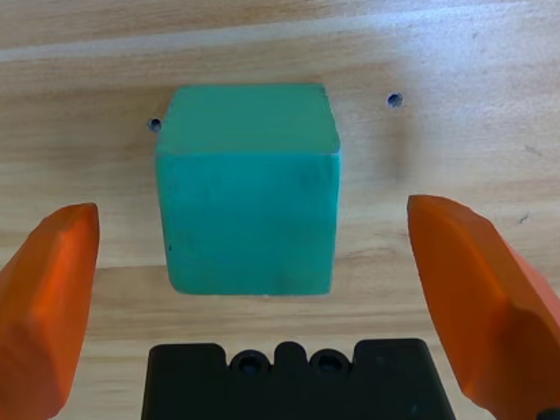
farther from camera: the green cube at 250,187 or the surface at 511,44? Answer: the surface at 511,44
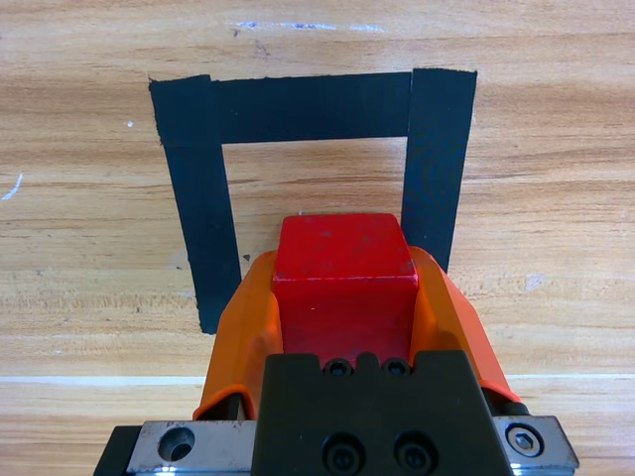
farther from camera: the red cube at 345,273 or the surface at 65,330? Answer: the surface at 65,330
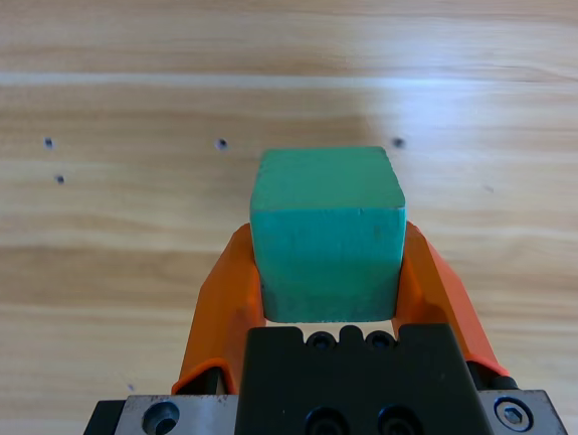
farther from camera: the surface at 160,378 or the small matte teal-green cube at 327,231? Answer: the surface at 160,378
